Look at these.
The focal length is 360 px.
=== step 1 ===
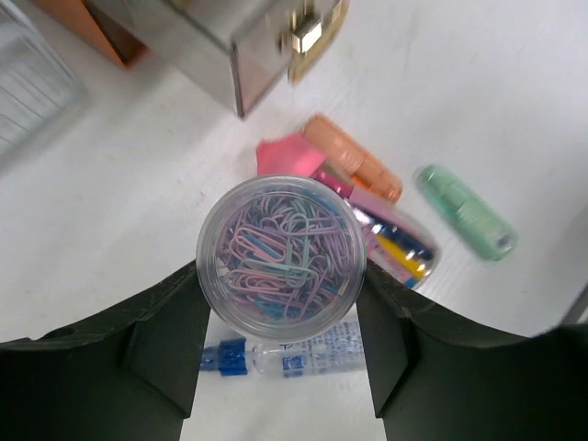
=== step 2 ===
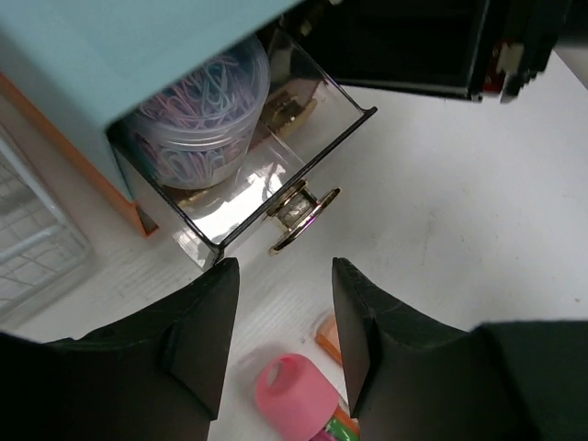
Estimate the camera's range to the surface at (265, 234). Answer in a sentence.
From where the picture was taken, the surface at (265, 234) is about 26.0 centimetres away.

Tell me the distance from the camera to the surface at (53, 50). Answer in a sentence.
The z-distance from the camera to the surface at (53, 50) is 10.1 centimetres.

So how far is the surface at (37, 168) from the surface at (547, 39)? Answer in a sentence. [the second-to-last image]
The estimated distance from the surface at (547, 39) to the surface at (37, 168) is 40.6 centimetres.

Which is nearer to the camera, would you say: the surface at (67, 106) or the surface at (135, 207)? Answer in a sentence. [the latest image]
Between the surface at (67, 106) and the surface at (135, 207), the one more in the foreground is the surface at (67, 106).

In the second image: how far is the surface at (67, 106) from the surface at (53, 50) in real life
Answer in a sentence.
The straight-line distance between the surface at (53, 50) and the surface at (67, 106) is 1.5 centimetres.

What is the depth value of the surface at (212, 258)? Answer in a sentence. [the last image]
Along the camera's viewing axis, the surface at (212, 258) is 12.7 centimetres out.

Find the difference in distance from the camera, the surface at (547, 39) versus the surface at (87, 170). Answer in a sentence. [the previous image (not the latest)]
Measured from the camera, the surface at (547, 39) sits behind the surface at (87, 170) by 4.5 centimetres.

